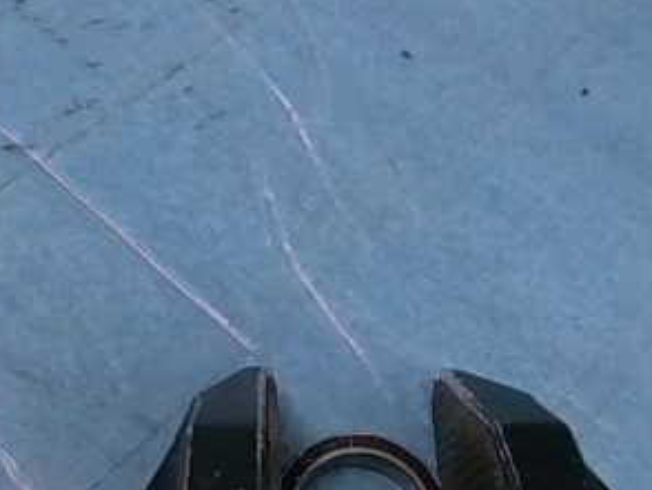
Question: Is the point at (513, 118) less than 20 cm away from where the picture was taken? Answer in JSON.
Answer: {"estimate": true}

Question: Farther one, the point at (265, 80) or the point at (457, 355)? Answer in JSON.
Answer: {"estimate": "point at (265, 80)"}

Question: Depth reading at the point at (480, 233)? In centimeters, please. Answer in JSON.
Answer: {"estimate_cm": 12.5}

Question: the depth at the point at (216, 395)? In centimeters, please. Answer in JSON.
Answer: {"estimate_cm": 8.9}

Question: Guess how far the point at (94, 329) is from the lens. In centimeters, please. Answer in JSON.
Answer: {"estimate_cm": 10.4}

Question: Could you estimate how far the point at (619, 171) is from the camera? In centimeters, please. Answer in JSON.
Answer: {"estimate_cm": 13.8}

